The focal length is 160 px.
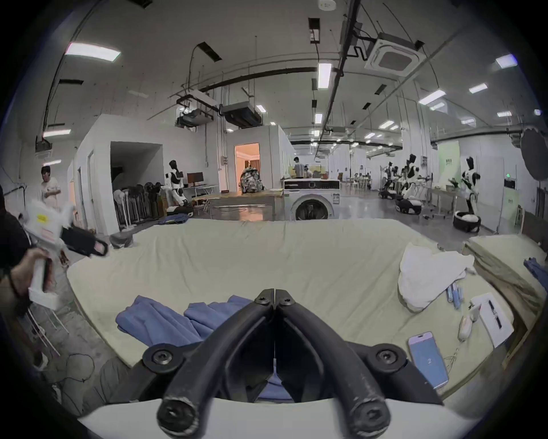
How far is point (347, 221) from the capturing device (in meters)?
1.066

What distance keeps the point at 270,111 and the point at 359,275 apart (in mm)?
9615

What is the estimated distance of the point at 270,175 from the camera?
6.506 m

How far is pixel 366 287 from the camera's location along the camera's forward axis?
1.363 feet

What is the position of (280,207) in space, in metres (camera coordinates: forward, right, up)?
(1.736, 0.075, 0.132)

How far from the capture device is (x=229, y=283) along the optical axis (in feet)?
1.633

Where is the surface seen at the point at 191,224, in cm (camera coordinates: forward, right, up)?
(115.9, -63.8, -4.0)

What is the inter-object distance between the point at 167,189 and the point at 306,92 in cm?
739.9

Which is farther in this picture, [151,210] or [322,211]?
[151,210]

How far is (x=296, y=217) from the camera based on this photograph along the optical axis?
1741 mm

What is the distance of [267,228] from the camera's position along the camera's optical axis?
1034 millimetres

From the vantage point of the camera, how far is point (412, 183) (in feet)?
9.943

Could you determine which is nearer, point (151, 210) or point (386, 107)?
point (151, 210)

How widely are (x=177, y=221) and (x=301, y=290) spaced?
115.9 cm

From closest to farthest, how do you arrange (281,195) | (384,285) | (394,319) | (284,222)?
(394,319) → (384,285) → (284,222) → (281,195)

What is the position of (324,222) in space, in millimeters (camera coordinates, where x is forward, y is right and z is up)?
(1089, 346, -17)

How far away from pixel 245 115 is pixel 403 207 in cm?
571.7

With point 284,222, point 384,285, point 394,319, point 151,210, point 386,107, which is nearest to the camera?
point 394,319

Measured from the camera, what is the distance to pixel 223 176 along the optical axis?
252.79 inches

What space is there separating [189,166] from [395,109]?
8.948 meters

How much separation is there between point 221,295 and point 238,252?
28.3 centimetres

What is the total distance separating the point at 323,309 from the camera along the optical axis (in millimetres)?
365

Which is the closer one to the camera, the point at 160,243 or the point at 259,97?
the point at 160,243
